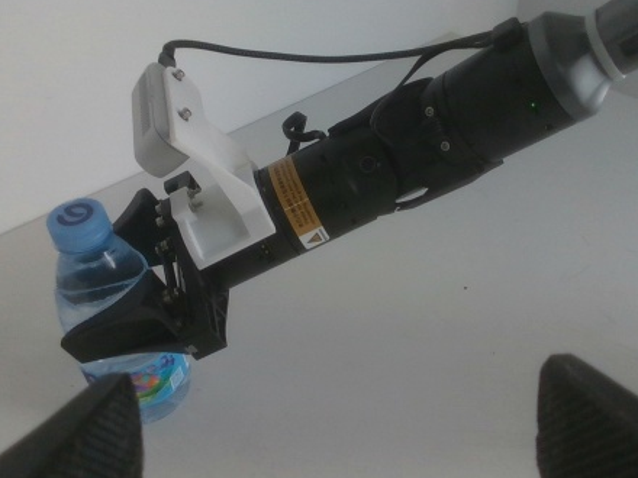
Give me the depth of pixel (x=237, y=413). ~442mm
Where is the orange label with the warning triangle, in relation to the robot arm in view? The orange label is on the black tube of the arm, next to the white bracket.
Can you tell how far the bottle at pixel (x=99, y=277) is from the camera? ~346mm
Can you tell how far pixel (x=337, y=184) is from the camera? ~338mm
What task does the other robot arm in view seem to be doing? It seems to be gripping and holding up a plastic water bottle.
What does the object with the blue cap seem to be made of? It seems to be made of clear, bluish plastic.
